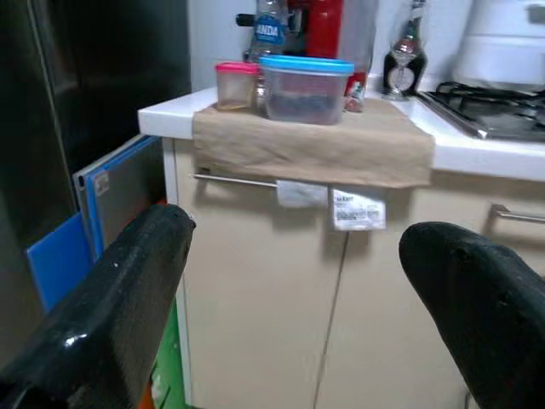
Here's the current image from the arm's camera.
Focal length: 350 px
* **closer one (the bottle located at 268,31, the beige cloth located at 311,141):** the beige cloth
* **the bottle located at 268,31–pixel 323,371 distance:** 68 cm
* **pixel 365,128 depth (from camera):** 50 cm
